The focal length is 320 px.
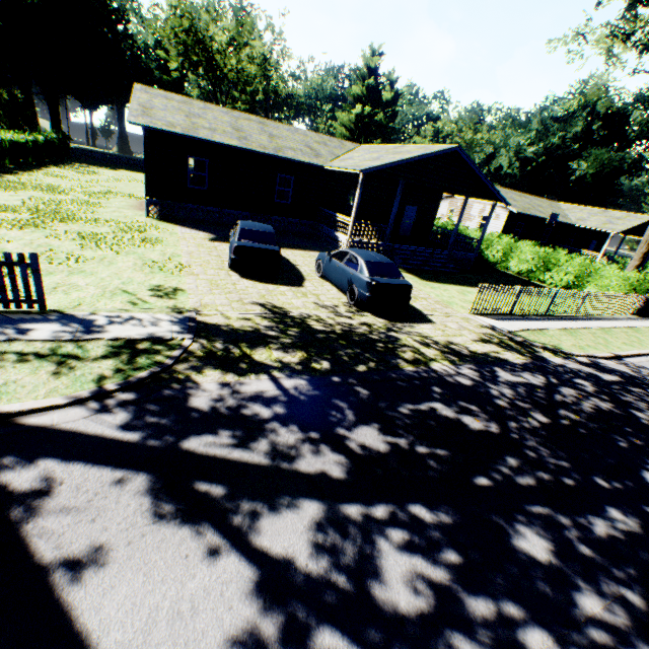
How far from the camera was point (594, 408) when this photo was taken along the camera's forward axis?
784cm

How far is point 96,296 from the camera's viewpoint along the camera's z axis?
325 inches

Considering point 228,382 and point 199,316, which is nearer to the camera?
point 228,382

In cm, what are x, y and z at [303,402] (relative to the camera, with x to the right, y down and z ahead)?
(-38, 142, 595)

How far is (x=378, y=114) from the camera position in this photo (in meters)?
57.8

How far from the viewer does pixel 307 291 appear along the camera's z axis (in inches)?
463

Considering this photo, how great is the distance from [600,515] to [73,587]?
22.0 ft

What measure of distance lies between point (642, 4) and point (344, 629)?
31.2m

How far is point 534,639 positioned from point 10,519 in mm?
5476

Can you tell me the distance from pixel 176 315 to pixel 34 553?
17.9 feet

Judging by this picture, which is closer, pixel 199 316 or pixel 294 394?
pixel 294 394

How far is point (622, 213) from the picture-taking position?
3656 centimetres

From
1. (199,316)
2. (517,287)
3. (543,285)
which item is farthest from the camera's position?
(543,285)

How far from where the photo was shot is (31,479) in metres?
3.77

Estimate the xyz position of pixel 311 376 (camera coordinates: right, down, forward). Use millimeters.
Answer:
(-264, 1086, 6750)

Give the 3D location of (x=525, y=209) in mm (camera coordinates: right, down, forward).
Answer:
(20955, -11982, 33781)

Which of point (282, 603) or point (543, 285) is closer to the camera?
point (282, 603)

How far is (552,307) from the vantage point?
1495 cm

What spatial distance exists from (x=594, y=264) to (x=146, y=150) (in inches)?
1051

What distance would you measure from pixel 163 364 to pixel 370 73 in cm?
6457

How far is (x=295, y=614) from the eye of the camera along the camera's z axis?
3.07 meters

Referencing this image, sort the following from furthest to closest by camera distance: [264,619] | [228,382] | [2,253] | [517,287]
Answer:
[517,287] > [2,253] > [228,382] > [264,619]

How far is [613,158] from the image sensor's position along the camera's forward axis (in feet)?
141
